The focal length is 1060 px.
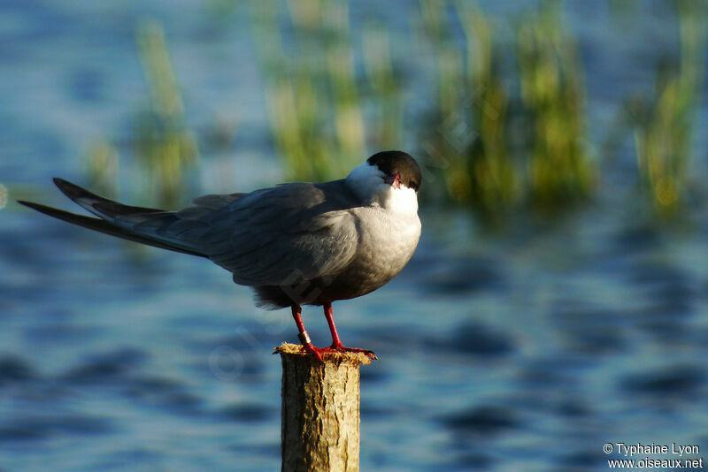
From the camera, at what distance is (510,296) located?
1055cm

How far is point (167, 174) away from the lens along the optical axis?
436 inches

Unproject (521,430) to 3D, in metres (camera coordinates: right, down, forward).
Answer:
(1.28, 1.48, 8.09)

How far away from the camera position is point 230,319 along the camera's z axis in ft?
32.6

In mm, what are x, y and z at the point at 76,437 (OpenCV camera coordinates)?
(-2043, 1489, 7801)

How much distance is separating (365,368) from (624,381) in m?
2.17

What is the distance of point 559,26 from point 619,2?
8215mm

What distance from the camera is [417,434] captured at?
26.1 ft

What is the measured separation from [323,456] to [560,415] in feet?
14.0

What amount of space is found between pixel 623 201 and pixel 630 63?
466cm

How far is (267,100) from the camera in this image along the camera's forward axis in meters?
14.0

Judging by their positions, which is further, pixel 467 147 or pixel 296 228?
pixel 467 147

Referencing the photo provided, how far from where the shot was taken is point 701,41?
15117 mm

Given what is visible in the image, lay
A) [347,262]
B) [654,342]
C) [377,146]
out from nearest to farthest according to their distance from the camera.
[347,262]
[654,342]
[377,146]

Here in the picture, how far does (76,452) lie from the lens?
24.9 ft

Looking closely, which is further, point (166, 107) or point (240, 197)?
point (166, 107)

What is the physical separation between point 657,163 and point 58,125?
773 cm

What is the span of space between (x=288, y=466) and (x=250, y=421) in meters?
3.73

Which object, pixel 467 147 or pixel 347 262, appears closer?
pixel 347 262

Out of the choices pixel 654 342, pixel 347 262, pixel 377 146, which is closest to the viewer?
pixel 347 262

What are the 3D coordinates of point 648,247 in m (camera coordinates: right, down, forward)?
(3.19, 0.13, 11.47)

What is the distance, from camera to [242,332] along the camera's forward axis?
9680 mm

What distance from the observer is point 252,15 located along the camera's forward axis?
15430mm
